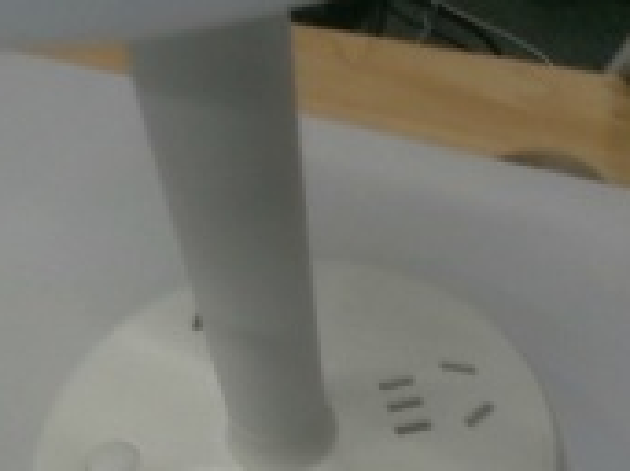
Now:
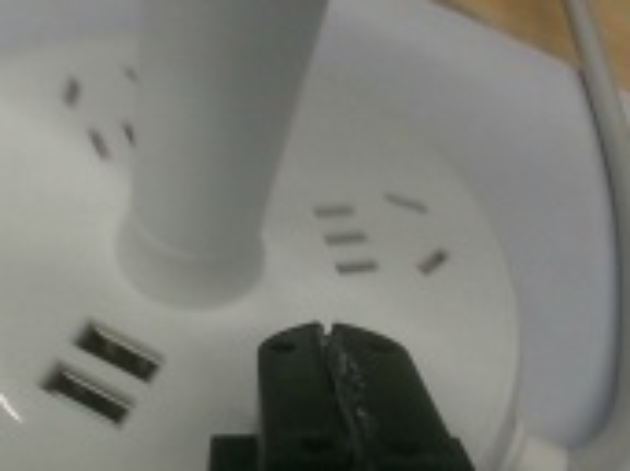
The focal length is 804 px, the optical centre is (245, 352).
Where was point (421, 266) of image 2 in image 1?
[468, 420]
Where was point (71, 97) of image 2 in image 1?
[197, 325]
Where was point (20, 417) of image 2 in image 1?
out of view
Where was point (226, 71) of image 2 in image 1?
[250, 326]
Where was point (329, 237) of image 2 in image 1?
[391, 405]
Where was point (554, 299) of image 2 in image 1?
out of view
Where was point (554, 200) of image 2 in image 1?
out of view
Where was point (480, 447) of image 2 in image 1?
out of view
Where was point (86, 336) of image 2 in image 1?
out of view
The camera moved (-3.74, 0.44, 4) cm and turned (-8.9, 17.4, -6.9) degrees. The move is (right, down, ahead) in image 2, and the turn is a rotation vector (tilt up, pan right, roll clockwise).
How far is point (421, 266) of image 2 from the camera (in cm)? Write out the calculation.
In image 1: (468, 420)
Lens distortion: small
Without the rotation = (468, 420) rotated by (8.9, -17.4, 6.9) degrees = (216, 305)
Disparity in x = 216 − 421 = -205 px
Pixels from centre = 216 − 245 = -29 px
Depth = (focal length × move right − pixels from centre × move ahead) ÷ disparity = (804 × (-3.74) − (-29) × 4) ÷ (-205) = (-3006.96 − (-116)) ÷ (-205) = -2890.96 ÷ (-205) = 14.1 cm
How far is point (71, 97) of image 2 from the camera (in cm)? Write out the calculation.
In image 1: (197, 325)
Lens distortion: small
Without the rotation = (197, 325) rotated by (8.9, -17.4, 6.9) degrees = (-52, 170)
Disparity in x = -52 − 71 = -123 px
Pixels from centre = -52 − 245 = -297 px
Depth = (focal length × move right − pixels from centre × move ahead) ÷ disparity = (804 × (-3.74) − (-297) × 4) ÷ (-123) = (-3006.96 − (-1188)) ÷ (-123) = -1818.96 ÷ (-123) = 14.8 cm
